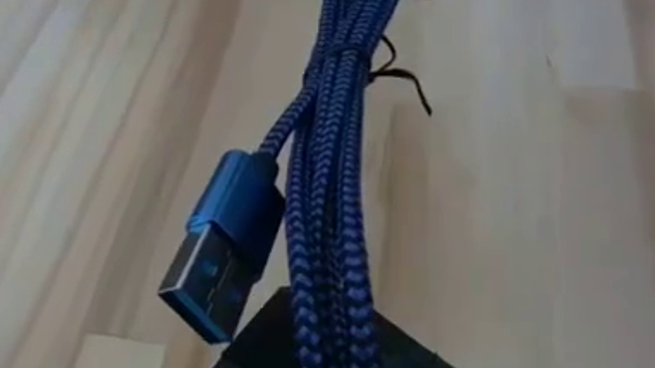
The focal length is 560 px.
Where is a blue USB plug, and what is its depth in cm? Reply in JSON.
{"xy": [220, 245], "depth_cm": 10.1}
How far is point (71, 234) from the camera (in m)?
0.302
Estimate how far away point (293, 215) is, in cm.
9.8
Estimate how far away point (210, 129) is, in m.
0.331
